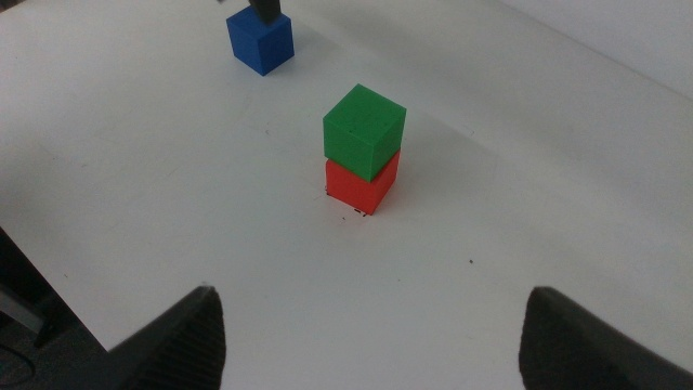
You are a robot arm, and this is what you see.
Q: Estimate the straight-line distance from the gripper tips to the red cube at pixel (x=363, y=185). (in centimetres)
A: Approximately 31.8 centimetres.
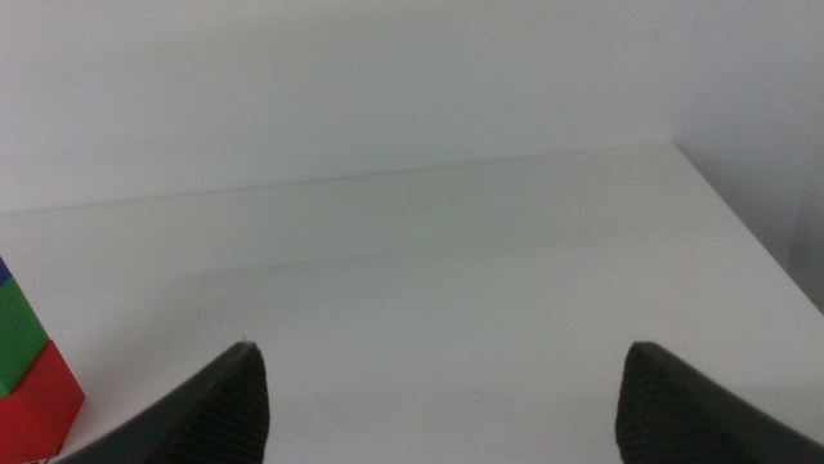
Q: Estimate the straight-line distance from the gripper tips to the red cube at pixel (x=37, y=400). (in centimetres)
A: Approximately 32.6 centimetres.
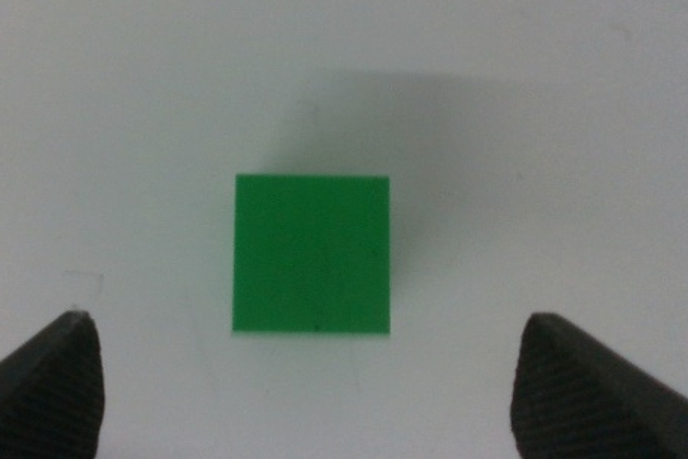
Q: Estimate the straight-line distance from the gripper tips to the green cube at pixel (x=311, y=254). (in centimetres)
A: Approximately 9.8 centimetres.
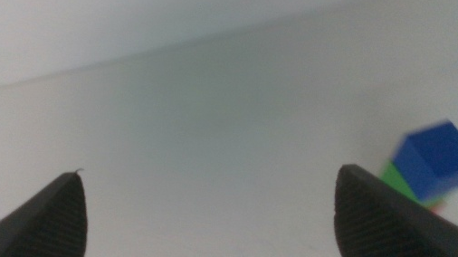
Q: Estimate the straight-line distance from the gripper tips to the blue cube at pixel (x=439, y=157). (in centimetres)
A: Approximately 34.0 centimetres.
